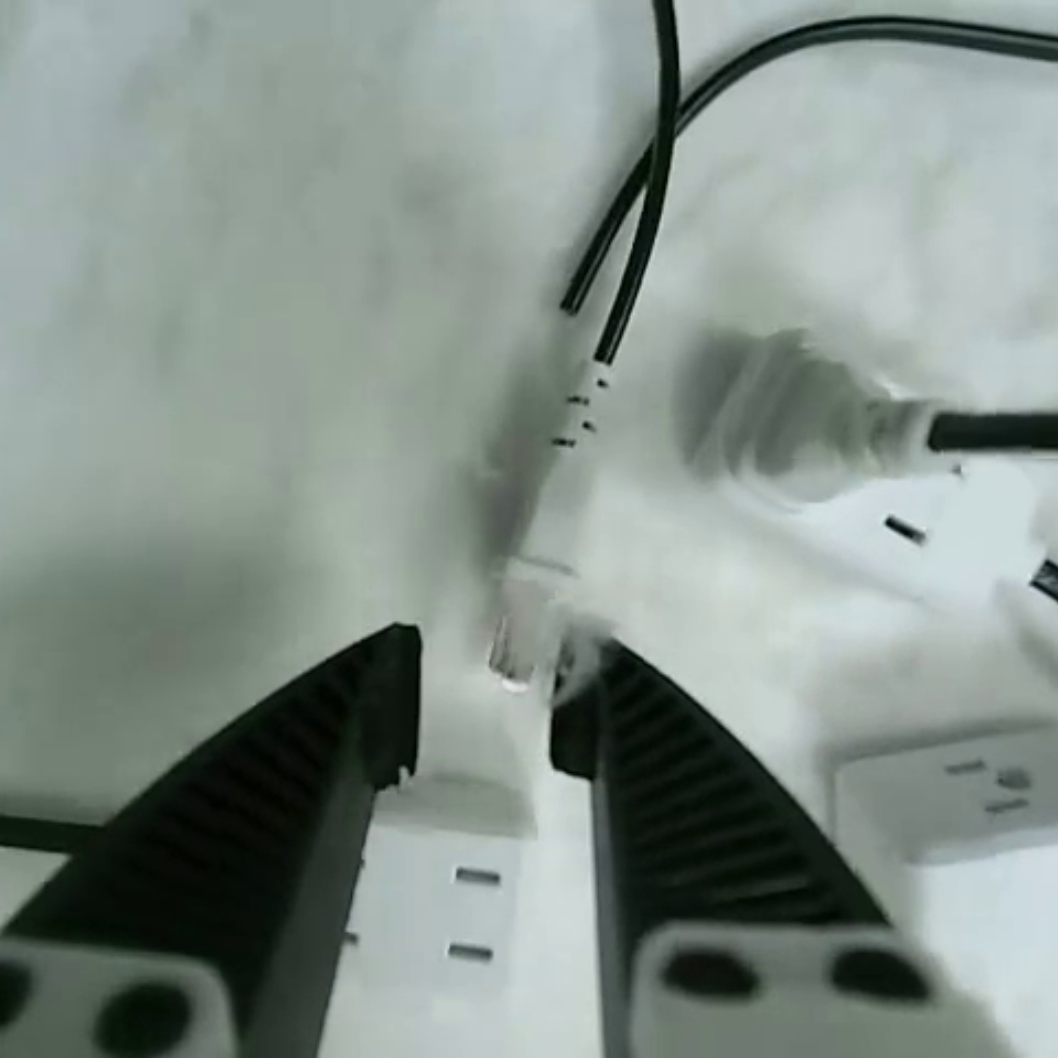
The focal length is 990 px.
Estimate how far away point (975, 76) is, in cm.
16.8
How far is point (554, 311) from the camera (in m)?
0.17
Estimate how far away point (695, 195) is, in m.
0.17
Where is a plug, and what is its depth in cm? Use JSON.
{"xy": [538, 574], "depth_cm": 16.5}
